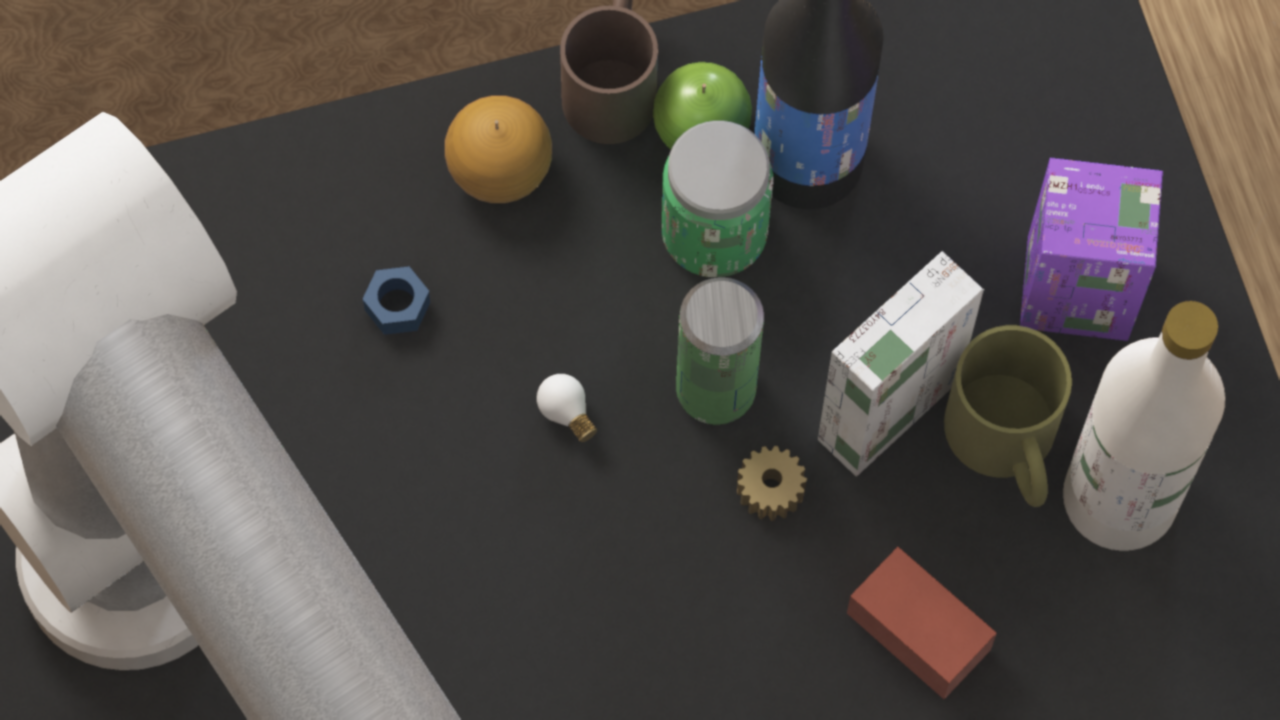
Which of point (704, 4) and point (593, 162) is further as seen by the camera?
point (704, 4)

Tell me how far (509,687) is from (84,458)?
67.8cm

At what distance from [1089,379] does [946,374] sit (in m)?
0.11

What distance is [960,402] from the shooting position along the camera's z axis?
2.23 m

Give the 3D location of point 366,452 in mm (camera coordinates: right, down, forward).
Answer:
(-181, 61, 2300)

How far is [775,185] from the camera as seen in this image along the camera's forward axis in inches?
92.52

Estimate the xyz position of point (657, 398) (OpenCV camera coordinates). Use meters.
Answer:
(0.012, 0.026, 2.315)

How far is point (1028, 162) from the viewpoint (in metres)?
2.38

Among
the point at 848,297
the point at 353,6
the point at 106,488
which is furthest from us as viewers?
the point at 353,6

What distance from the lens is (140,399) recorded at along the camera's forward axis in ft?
5.20

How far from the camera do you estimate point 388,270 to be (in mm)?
2325

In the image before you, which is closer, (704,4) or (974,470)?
(974,470)

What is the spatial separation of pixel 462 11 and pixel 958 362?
93.7 cm

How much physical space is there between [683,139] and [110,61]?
84.2 centimetres

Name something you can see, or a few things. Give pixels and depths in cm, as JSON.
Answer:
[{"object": "bulb", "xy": [565, 405], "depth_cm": 228.3}, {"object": "mug", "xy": [1008, 406], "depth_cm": 231.1}]

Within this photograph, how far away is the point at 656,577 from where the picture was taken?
227.0 cm

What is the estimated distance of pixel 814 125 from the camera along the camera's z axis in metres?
2.24

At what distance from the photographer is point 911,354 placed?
7.075 feet
